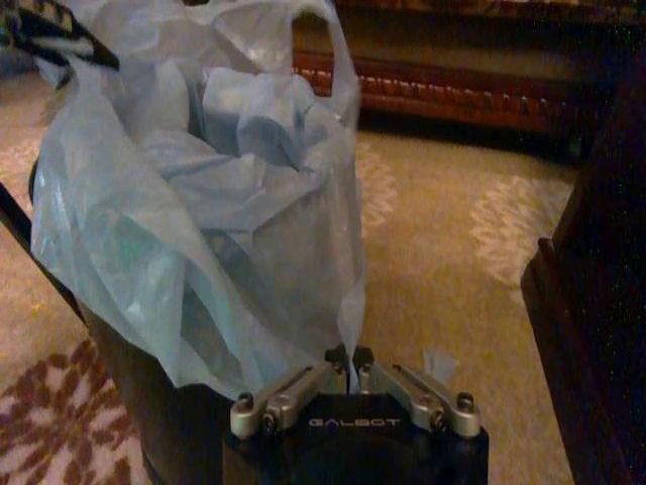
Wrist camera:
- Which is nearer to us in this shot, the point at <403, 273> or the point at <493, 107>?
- The point at <403, 273>.
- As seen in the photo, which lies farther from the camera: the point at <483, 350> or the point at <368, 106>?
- The point at <368, 106>.
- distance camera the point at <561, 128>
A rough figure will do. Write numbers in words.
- Seventy-four centimetres.
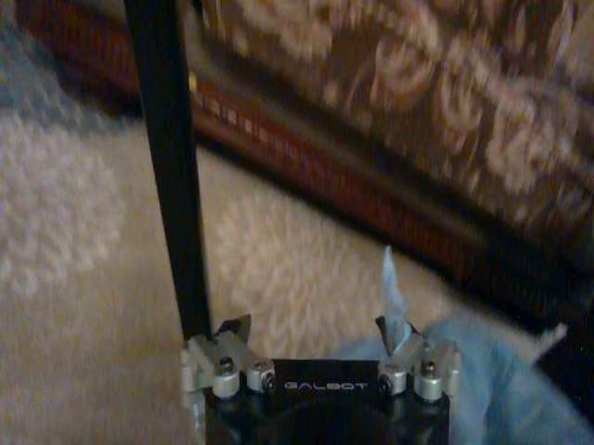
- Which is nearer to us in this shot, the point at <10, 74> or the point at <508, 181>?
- The point at <10, 74>.
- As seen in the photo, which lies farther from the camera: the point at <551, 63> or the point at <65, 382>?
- The point at <551, 63>.
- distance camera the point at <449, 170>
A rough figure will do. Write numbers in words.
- Seventy-one centimetres.
